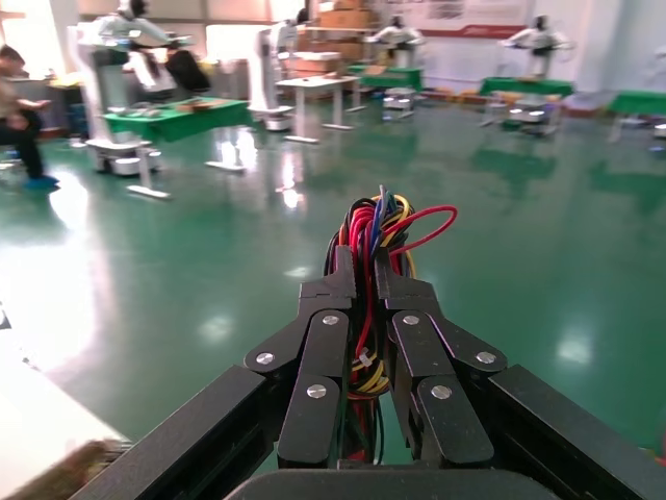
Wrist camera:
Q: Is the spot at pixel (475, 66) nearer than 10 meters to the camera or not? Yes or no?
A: Yes.
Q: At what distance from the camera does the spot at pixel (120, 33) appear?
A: 3.32 meters.
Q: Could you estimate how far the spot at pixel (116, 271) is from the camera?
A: 2.48 meters.
